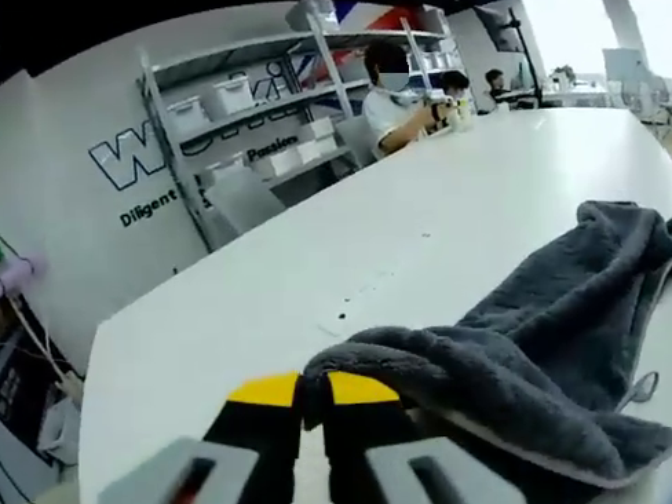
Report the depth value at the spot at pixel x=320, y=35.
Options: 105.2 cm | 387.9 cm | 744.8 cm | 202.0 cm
202.0 cm
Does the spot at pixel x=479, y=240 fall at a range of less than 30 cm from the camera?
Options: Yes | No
No
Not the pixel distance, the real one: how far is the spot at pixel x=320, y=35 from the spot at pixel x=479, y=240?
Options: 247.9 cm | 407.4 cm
247.9 cm
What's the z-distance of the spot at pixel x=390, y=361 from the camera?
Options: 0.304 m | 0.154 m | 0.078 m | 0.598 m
0.154 m
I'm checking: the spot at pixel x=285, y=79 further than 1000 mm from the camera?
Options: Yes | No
Yes
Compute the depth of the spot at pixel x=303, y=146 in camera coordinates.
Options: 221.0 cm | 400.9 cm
221.0 cm
